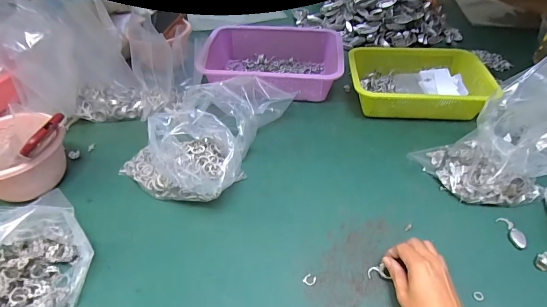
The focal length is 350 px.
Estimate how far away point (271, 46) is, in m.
0.738
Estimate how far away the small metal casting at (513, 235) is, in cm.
48.9
